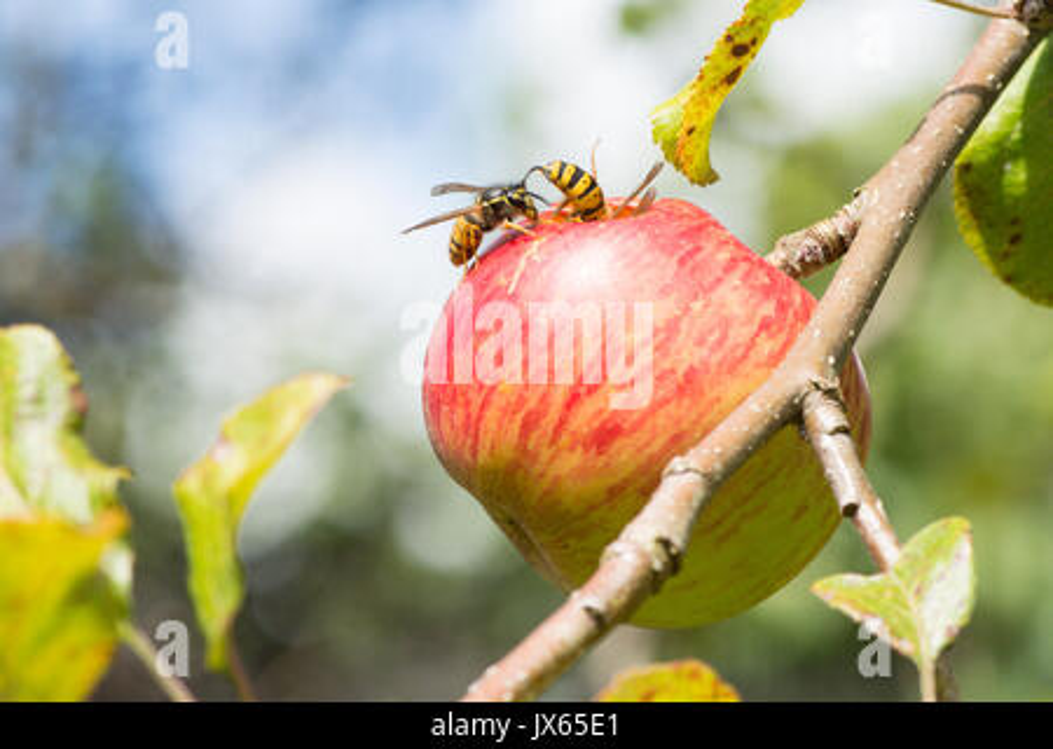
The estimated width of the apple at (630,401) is 7 cm.
